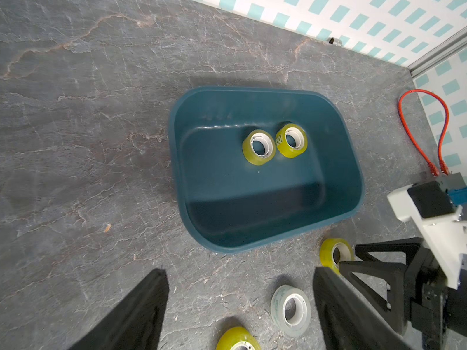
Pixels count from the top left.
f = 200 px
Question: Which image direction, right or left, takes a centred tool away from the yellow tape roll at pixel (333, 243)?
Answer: left

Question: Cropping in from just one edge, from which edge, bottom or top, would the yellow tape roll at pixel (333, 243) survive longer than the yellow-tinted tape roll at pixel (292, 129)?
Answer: top

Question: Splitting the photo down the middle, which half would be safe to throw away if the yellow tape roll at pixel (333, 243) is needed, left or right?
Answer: left

